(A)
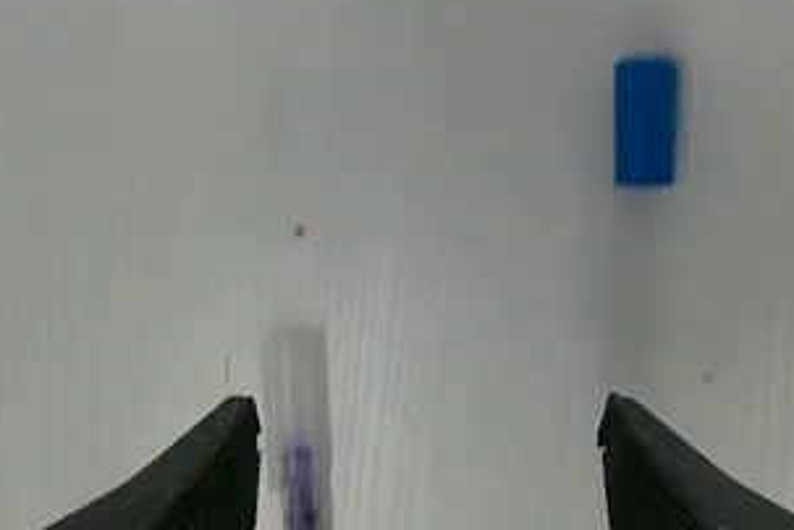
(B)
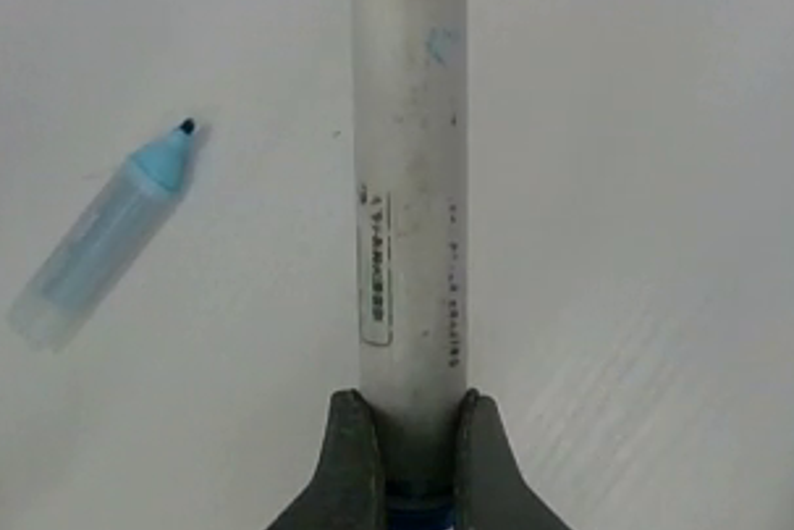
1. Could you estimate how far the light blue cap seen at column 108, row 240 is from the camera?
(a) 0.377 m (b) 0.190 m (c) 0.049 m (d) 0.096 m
a
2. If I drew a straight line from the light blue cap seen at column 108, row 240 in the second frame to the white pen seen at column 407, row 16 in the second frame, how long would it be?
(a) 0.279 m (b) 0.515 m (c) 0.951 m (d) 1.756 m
a
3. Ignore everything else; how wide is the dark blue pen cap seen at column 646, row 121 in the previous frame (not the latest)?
0.016 m.
